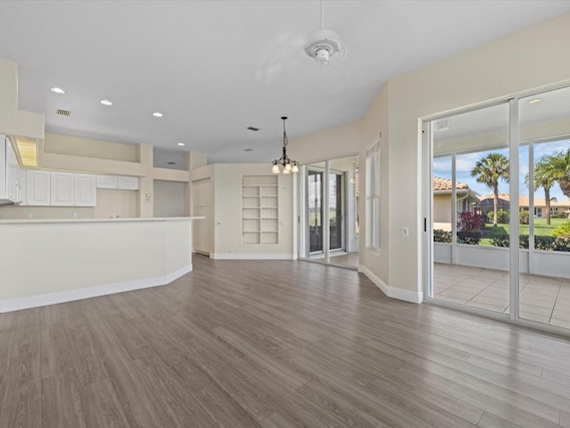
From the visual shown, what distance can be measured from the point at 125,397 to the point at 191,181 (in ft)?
24.0

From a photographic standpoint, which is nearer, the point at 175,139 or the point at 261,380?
the point at 261,380

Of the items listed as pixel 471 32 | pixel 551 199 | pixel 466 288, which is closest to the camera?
pixel 471 32

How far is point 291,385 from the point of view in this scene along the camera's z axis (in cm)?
197

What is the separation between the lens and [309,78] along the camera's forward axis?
13.0ft

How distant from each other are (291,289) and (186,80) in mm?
3534

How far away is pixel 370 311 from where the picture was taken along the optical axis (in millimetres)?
3505

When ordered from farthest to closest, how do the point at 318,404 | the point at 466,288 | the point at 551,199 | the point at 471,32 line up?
the point at 466,288, the point at 551,199, the point at 471,32, the point at 318,404

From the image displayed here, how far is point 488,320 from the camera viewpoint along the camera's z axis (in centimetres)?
323

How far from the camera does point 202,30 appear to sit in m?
2.90

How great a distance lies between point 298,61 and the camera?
3512mm

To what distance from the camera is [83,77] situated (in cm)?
385

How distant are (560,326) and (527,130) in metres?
2.24

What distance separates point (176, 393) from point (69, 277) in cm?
304

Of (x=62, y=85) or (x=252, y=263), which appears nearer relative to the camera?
(x=62, y=85)

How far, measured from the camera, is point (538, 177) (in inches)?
141

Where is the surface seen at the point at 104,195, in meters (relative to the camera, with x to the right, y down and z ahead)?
(-4.78, -0.47, 7.26)

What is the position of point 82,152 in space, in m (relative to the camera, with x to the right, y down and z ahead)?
(-5.01, -1.51, 6.76)

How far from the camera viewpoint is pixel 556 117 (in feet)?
11.5

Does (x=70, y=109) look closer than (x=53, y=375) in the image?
No

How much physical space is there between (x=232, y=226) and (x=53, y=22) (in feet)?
18.1

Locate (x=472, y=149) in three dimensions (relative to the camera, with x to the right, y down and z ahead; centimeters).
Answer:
(283, -97, 429)

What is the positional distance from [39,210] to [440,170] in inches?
324
